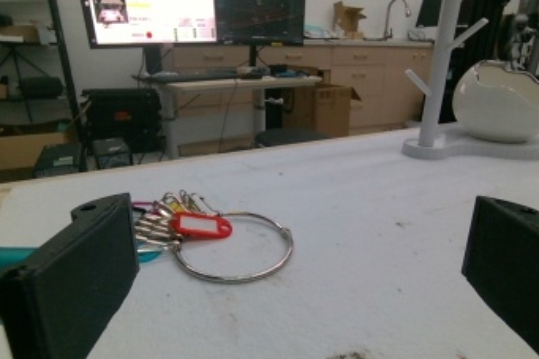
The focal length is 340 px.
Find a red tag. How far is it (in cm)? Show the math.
Position in the image: (192, 225)
Edges: (173, 221), (230, 231)
Span in the image = √((230 - 173)² + (231 - 221)²) = 58 px
Actual span ≈ 4.4 cm
Depth = focal length · actual span / span in the image = 340 · 4.4 / 58 = 25.8 cm
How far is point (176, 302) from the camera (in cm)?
19.5
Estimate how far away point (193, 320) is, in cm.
18.3
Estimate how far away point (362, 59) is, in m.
2.760
